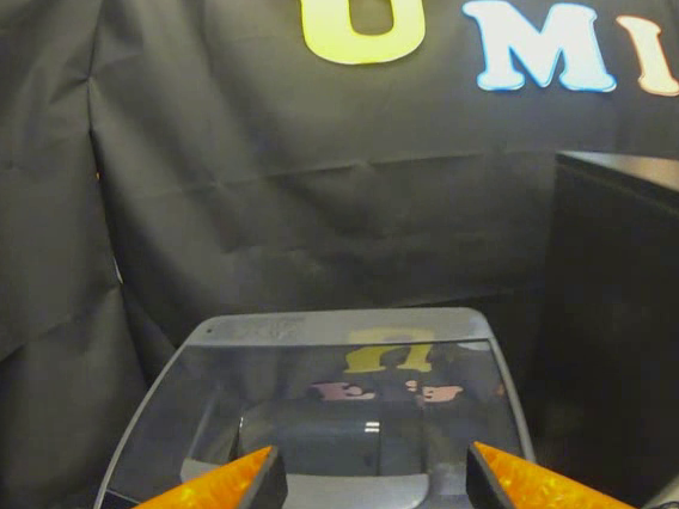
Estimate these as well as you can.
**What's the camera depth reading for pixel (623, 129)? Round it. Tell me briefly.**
75 cm from the camera.

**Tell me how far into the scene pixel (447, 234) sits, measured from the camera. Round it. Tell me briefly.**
Close to 86 cm.

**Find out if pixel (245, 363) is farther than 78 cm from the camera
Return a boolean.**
False

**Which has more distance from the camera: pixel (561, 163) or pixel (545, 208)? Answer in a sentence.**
Pixel (545, 208) lies farther out.

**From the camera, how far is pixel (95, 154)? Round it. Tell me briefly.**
Maybe 68 cm.

